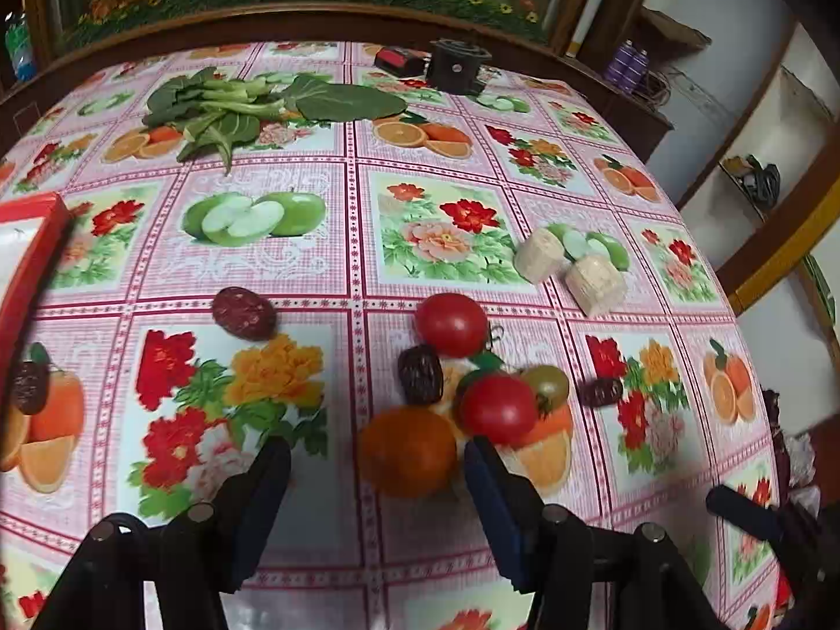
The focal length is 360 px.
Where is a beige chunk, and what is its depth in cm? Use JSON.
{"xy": [595, 283], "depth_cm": 17.7}
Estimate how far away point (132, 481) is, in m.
0.12
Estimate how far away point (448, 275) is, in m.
0.19
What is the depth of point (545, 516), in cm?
7.3
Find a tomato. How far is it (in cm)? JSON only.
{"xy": [449, 320], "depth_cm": 14.8}
